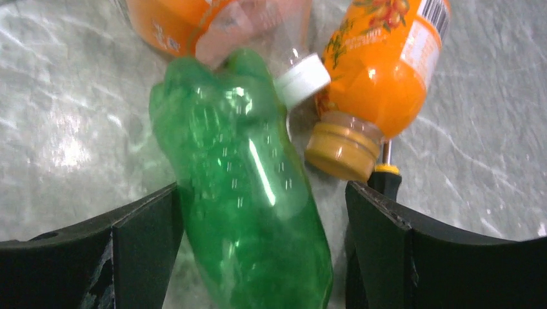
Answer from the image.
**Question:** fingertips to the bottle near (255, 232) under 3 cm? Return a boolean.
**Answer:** False

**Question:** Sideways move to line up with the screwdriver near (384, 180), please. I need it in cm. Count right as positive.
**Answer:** 7

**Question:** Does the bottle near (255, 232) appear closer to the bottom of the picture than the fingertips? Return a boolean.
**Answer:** True

